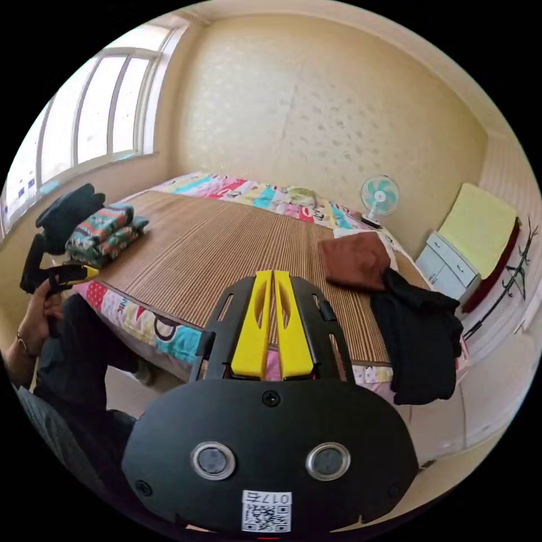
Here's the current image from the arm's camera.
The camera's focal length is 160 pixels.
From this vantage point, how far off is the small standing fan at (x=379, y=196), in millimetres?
1038 mm
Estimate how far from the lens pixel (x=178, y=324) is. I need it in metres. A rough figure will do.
0.30 m
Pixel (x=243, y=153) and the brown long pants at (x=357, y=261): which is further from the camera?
pixel (x=243, y=153)
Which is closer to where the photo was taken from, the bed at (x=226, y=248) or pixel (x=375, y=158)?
the bed at (x=226, y=248)
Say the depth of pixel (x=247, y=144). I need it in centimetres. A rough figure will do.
120 cm
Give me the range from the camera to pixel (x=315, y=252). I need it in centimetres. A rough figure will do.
64 cm
